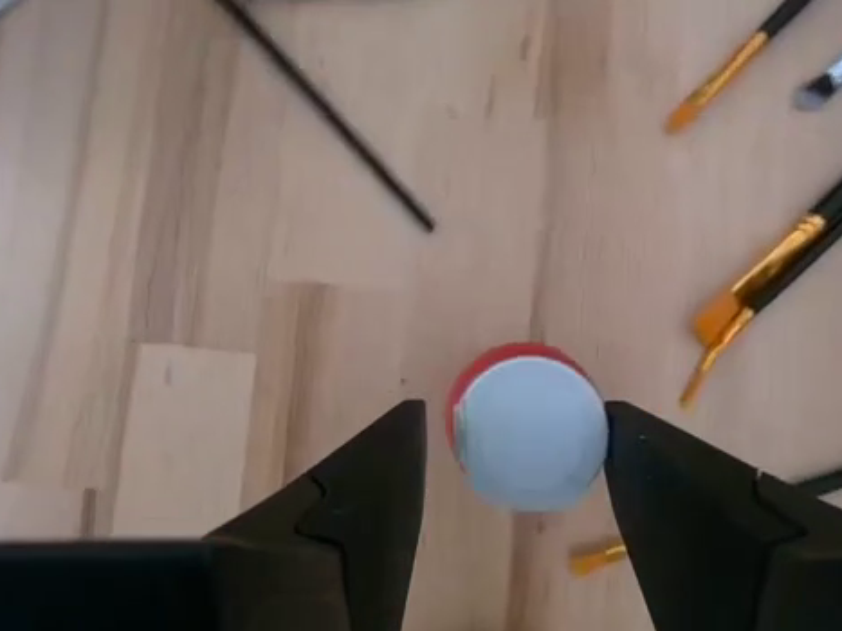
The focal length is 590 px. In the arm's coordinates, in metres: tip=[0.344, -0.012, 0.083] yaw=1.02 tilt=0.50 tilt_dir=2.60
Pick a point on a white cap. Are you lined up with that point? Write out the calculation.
White cap: pixel (527, 433)
Going straight down, the gripper lands at: (518, 431)
Offset right in the picture ≈ 0.000 m
Offset up in the picture ≈ 0.000 m
Picture right, in the arm's axes = (cos(yaw), sin(yaw)) = (cos(1.02), sin(1.02)) = (0.523, 0.852)
Picture up, in the arm's axes = (-sin(yaw), cos(yaw)) = (-0.852, 0.523)
Move = offset right × picture right + offset up × picture up = 0.000 × (0.523, 0.852) + 0.000 × (-0.852, 0.523) = (0.000, 0.000) m
Target = tip + move = (0.344, -0.012) + (0.000, 0.000) = (0.344, -0.012) m
Distance to move = √(0.000² + 0.000²) = 0.000 m
Lined up (within 0.02 m)? 0.000 < 0.02, so yes
